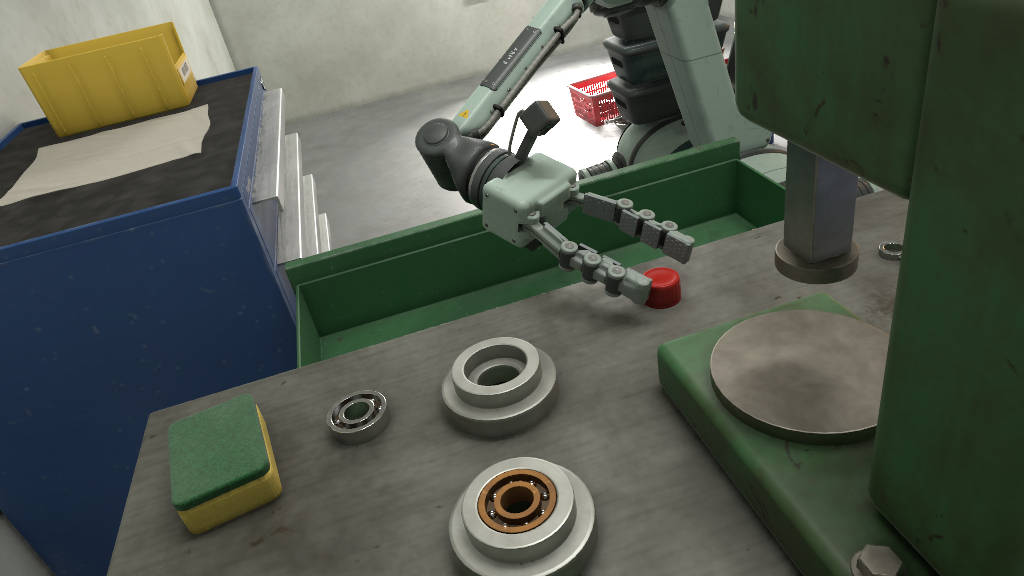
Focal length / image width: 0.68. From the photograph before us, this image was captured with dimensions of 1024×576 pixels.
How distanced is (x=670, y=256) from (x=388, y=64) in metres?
4.199

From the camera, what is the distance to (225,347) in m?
0.935

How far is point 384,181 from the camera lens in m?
3.372

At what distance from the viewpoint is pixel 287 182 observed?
1.205 m

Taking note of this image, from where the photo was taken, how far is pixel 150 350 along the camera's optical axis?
2.980 feet

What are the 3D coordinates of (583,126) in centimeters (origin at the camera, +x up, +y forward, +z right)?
(81.3, 352.4, 36.0)

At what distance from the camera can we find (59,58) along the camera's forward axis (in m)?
1.168

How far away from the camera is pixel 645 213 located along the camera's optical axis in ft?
2.079

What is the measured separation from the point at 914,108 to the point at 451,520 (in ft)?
1.071

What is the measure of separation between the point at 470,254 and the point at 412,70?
3887mm

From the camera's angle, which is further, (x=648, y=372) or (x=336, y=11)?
(x=336, y=11)

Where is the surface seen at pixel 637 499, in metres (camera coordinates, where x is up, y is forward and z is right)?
(-0.133, 0.439, 0.079)

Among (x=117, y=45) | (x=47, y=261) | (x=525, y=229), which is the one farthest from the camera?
(x=117, y=45)

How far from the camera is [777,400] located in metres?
0.420

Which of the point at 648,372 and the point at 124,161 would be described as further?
the point at 124,161

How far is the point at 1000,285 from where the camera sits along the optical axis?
0.775 feet

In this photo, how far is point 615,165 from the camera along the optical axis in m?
1.596

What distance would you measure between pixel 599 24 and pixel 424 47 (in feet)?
3.924

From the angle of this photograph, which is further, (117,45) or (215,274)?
(117,45)

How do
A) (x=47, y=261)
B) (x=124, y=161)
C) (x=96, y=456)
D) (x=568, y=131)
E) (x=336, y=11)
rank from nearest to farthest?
(x=47, y=261) < (x=96, y=456) < (x=124, y=161) < (x=568, y=131) < (x=336, y=11)

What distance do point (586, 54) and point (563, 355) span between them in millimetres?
4377

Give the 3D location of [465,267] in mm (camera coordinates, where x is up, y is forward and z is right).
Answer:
(28, 947, -63)

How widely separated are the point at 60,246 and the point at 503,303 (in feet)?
1.746
